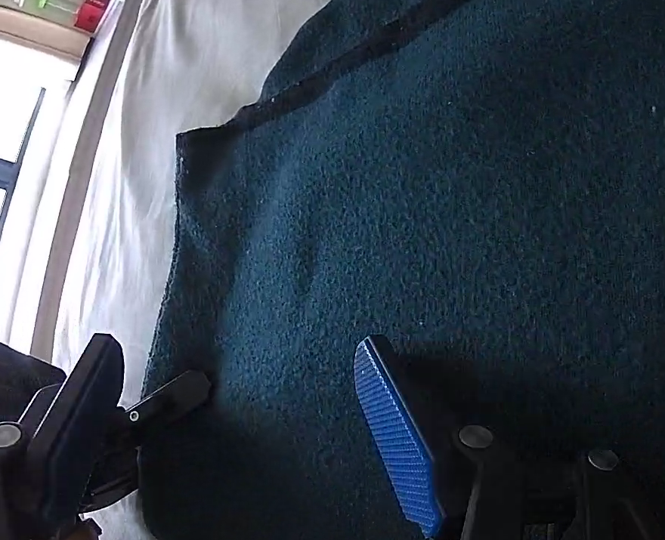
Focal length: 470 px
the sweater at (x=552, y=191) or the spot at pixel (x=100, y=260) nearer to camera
The sweater at (x=552, y=191)
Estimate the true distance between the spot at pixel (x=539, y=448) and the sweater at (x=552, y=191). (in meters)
Roughly 0.068m
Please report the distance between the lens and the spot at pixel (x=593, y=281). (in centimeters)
Roughly 10.6cm
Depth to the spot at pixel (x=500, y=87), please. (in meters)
Roughly 0.132m
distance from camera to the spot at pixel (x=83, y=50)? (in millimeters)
Roughly 2052mm
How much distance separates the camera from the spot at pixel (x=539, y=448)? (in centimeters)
Roughly 10.7cm
